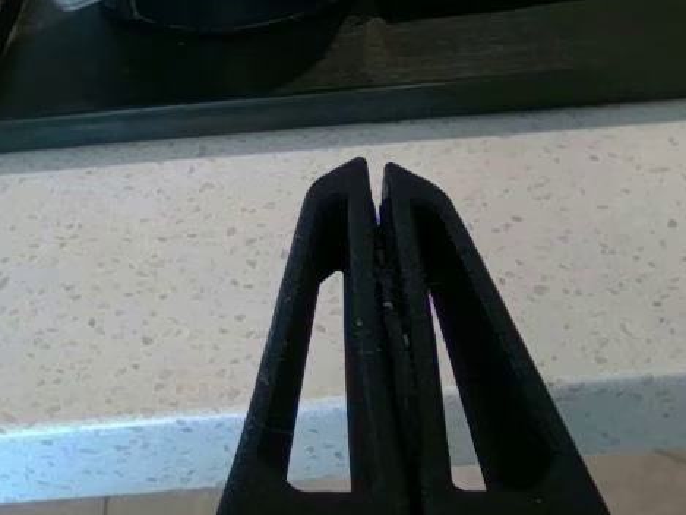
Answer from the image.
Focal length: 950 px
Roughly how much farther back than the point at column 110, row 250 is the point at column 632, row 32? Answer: Roughly 0.08 m.
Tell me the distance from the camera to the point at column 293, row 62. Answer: Roughly 0.41 m.
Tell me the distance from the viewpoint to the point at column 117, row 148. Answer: Roughly 0.38 m.
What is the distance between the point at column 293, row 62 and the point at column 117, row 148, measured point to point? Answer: Roughly 0.09 m.
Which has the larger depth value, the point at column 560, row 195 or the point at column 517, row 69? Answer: The point at column 517, row 69.
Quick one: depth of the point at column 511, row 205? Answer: Roughly 0.34 m.
